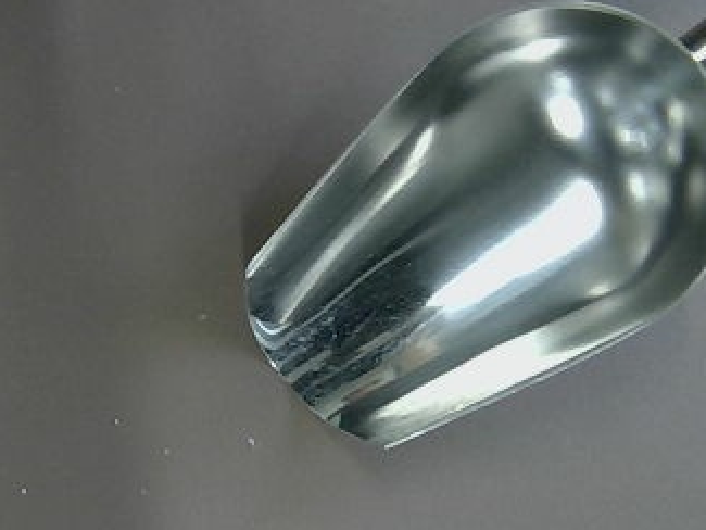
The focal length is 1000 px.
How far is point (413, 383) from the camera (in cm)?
30.8
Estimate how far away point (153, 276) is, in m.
0.323
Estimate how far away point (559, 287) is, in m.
0.299
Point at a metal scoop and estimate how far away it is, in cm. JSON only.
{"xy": [494, 220], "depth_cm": 30.0}
